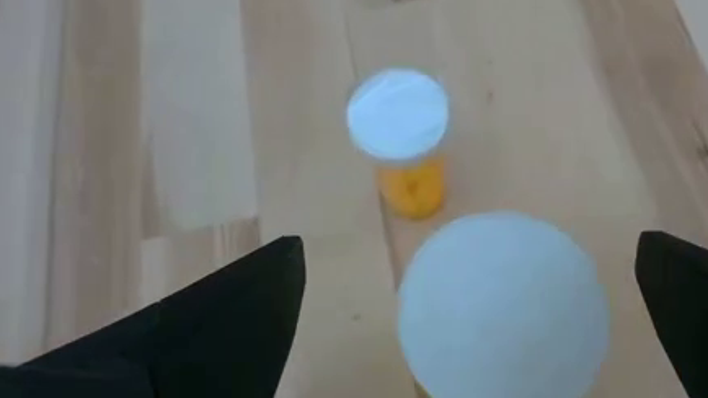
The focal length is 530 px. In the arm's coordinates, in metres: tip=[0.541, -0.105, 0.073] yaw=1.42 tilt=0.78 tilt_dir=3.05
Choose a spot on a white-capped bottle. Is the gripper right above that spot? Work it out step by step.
White-capped bottle: pixel (501, 318)
Going straight down, the gripper lands at: (468, 264)
Error right in the picture ≈ 0.007 m
Error up in the picture ≈ -0.011 m
Picture right, in the arm's axes = (cos(yaw), sin(yaw)) = (cos(1.42), sin(1.42)) = (0.150, 0.989)
Picture up, in the arm's axes = (-sin(yaw), cos(yaw)) = (-0.989, 0.150)
Move = error right × picture right + error up × picture up = 0.007 × (0.150, 0.989) + (-0.011) × (-0.989, 0.150) = (0.012, 0.005) m
New position = tip + move = (0.541, -0.105) + (0.012, 0.005) = (0.553, -0.100) m
Distance to move = √(0.012² + 0.005²) = 0.013 m
Lined up (within 0.02 m)? 0.013 < 0.02, so yes
